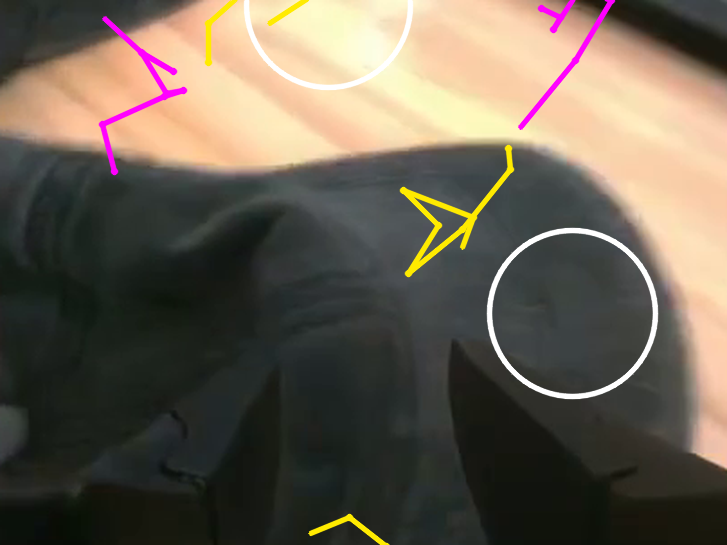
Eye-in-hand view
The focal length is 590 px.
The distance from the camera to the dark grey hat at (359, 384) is six inches.
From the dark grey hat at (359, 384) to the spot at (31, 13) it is eight inches.
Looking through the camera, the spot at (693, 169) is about nine inches away.
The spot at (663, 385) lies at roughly seven inches from the camera.
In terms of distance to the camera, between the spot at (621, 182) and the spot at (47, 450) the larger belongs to the spot at (621, 182).
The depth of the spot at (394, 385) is six inches.
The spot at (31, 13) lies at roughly nine inches from the camera.
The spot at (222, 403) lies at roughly three inches from the camera.
